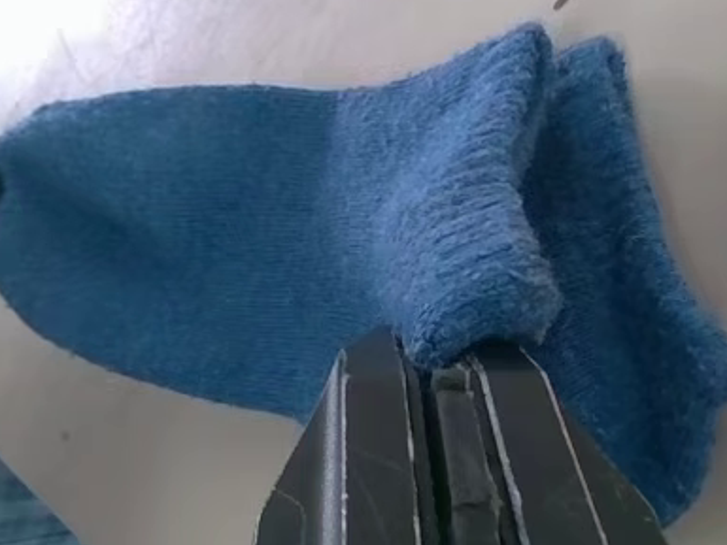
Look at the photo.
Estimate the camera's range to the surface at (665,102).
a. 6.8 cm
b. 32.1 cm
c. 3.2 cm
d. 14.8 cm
d.
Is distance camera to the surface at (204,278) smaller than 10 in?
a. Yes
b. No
a.
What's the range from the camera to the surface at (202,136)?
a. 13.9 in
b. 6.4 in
b.
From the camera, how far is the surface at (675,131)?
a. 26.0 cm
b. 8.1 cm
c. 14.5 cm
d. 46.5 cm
c.
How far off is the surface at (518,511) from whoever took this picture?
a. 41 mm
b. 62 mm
b.
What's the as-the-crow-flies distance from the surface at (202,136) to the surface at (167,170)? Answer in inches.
0.4 in
